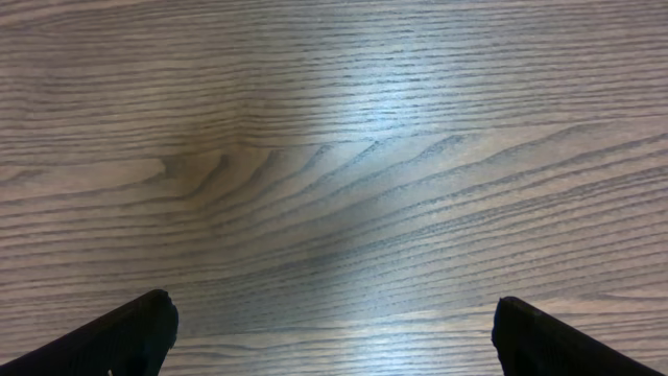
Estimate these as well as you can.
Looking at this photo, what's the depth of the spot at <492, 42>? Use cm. About 20.6 centimeters.
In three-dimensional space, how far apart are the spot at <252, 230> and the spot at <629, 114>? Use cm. About 25.7 centimeters.
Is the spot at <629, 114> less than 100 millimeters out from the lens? No.
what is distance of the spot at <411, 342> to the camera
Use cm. About 23.8 centimeters.
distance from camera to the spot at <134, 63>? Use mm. About 197 millimeters.
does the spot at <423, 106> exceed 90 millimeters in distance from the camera Yes.
